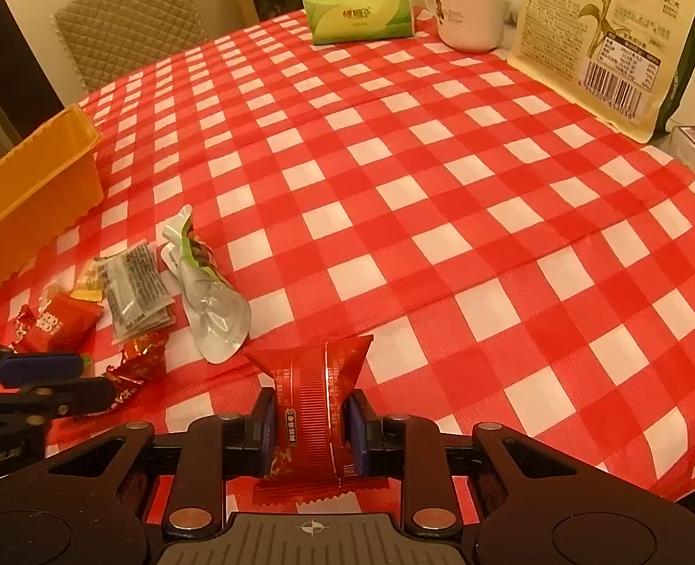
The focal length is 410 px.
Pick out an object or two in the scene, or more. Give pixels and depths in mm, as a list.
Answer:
- red wrapped bar (309,404): 122 mm

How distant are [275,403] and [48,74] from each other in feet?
5.360

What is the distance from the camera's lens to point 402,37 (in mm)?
471

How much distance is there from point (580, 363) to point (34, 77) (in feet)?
11.318

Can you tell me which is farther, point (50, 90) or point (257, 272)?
point (50, 90)

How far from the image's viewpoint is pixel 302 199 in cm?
29.7

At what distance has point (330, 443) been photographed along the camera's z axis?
118mm

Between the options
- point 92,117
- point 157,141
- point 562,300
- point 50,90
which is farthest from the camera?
point 50,90

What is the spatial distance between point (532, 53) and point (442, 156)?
0.652ft

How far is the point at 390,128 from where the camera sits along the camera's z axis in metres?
0.335

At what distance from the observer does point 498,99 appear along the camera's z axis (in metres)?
0.345

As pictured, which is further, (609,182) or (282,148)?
(282,148)

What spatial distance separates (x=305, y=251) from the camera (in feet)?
0.866

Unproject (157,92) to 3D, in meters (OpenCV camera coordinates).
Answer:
(-0.267, -0.277, 0.511)

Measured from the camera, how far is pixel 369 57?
44.3 centimetres

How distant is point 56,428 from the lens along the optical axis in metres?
0.206

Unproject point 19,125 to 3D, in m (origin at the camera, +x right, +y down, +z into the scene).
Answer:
(-2.526, -1.282, 2.346)

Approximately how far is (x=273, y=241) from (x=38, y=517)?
241mm
